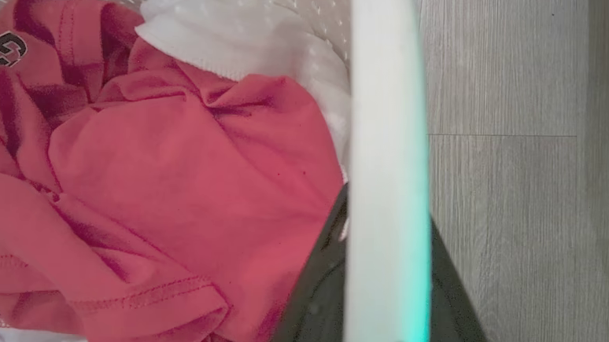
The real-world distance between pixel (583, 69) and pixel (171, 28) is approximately 36.3 centimetres.
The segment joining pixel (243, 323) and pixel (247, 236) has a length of 3.3 centimetres.
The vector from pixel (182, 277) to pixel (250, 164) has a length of 5.0 centimetres.
